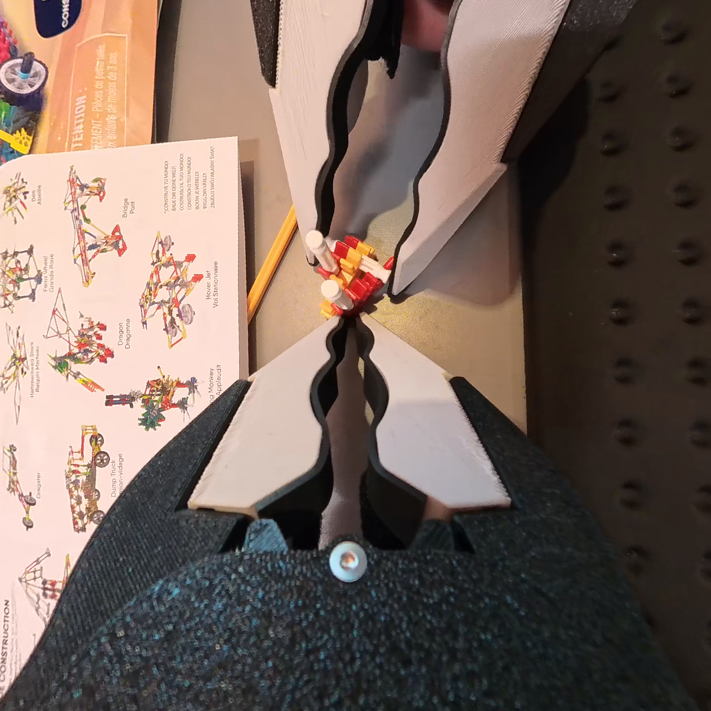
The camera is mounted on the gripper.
Looking at the yellow rod @ (273, 257) and the dark studded mat @ (641, 342), the one further back is the yellow rod.
From where the picture was taken, the open booklet @ (113, 299) is about 0.154 m away.
In this image, the depth of the orange printed pack @ (92, 46) is roughly 0.163 m.
The range from the camera to pixel (332, 395) is 0.107 m.
Seen from the camera, pixel (404, 318) lies at a depth of 0.151 m.
The z-distance from the camera to pixel (553, 251) is 0.130 m.
